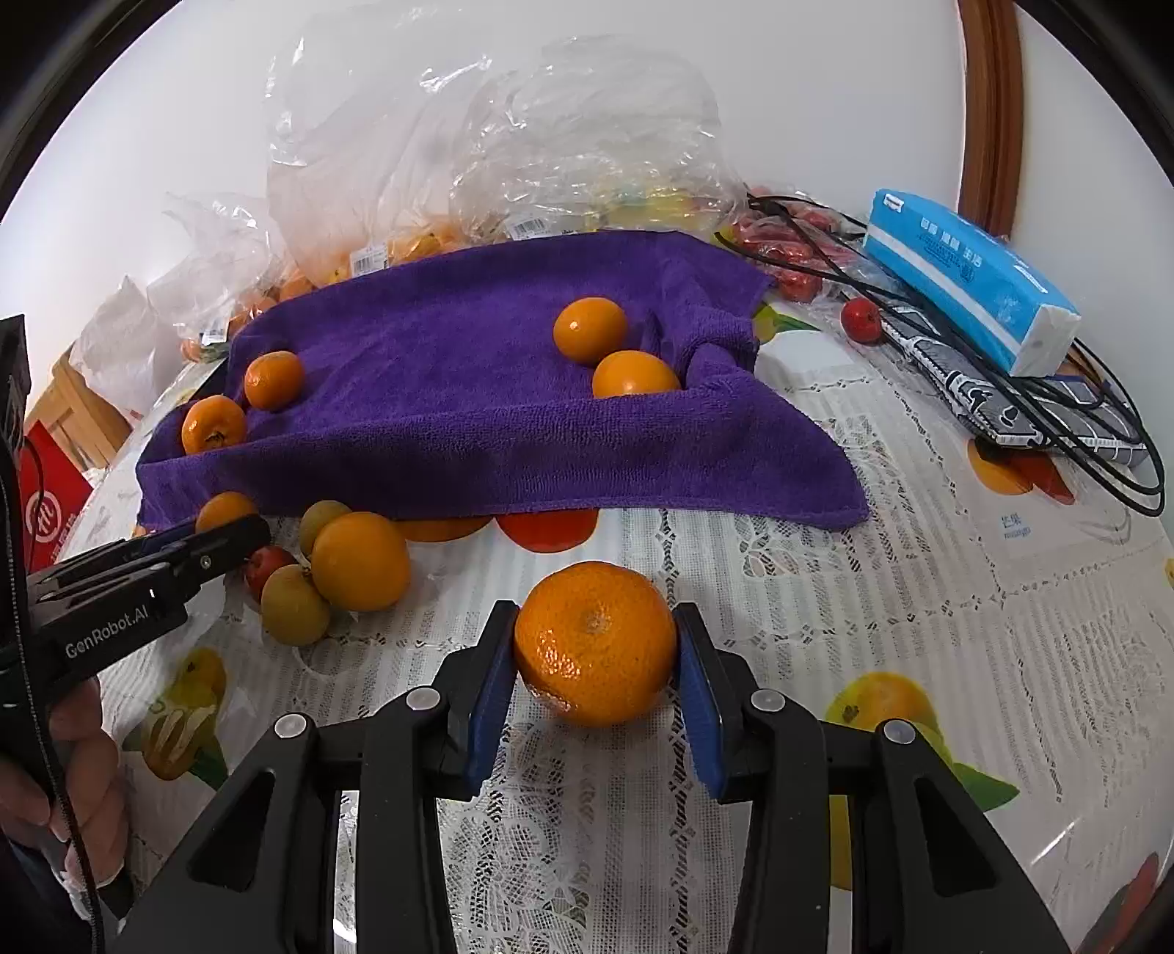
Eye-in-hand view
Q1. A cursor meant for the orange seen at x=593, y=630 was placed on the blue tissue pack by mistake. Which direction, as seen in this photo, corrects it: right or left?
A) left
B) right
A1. A) left

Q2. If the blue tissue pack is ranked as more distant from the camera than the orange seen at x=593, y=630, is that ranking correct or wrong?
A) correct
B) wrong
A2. A) correct

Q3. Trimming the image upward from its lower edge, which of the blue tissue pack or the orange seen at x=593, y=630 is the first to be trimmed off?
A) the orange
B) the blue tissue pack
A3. A) the orange

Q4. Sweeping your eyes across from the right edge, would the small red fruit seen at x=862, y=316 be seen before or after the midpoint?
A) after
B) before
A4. B) before

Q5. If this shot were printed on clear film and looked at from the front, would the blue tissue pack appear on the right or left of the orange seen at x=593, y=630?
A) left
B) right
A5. B) right

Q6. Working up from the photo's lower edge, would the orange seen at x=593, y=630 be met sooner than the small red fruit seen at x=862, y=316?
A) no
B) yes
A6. B) yes

